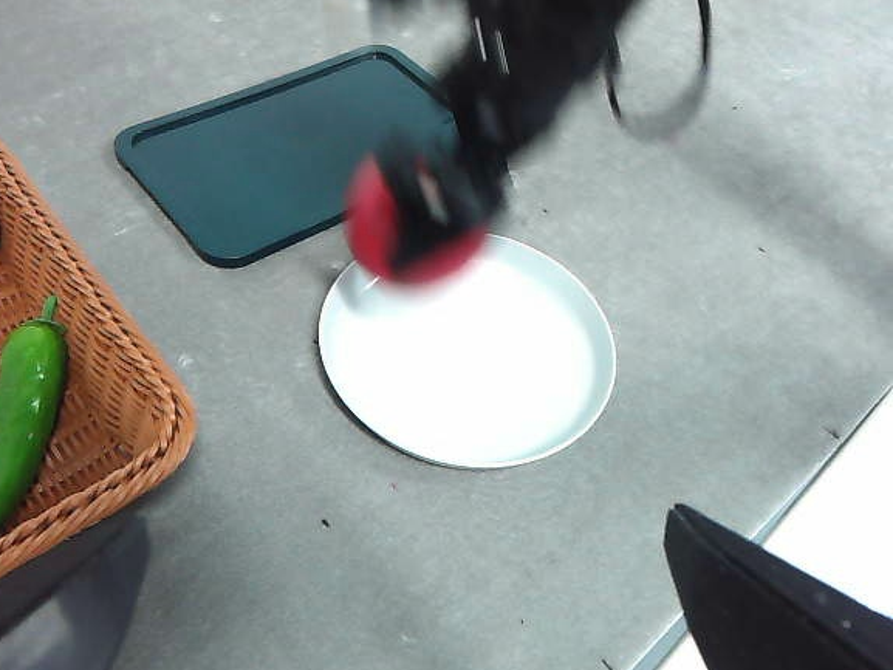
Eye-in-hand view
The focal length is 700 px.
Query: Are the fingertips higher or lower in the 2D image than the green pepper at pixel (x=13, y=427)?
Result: Lower
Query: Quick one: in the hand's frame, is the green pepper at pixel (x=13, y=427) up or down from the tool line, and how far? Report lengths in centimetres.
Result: 8.3 cm down
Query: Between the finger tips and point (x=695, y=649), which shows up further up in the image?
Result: The finger tips
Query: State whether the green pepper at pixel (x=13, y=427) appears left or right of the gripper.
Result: Left
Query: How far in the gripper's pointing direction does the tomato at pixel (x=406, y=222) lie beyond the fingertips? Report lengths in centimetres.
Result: 27.6 cm
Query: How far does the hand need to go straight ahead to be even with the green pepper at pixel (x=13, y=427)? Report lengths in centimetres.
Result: 21.2 cm
